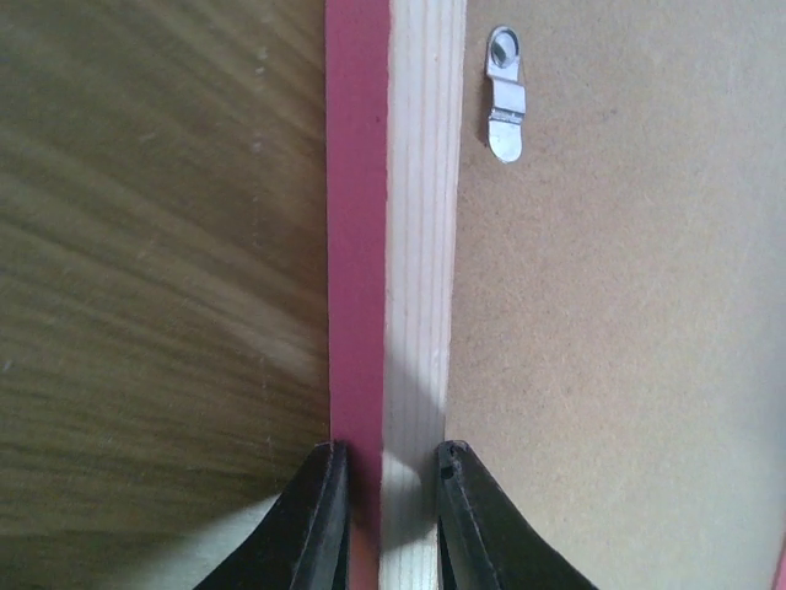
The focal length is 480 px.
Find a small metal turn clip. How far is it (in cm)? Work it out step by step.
Pixel: (504, 58)
Opposite edges: (504, 26), (508, 162)
Size in pixels = √((508 − 504)² + (162 − 26)²) = 136 px
Real size ≈ 2.8 cm
Depth = focal length × real size ÷ size in pixels = 480 × 2.8 ÷ 136 = 9.9 cm
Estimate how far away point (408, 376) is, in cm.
8.4
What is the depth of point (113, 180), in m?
0.067
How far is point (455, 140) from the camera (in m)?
0.083
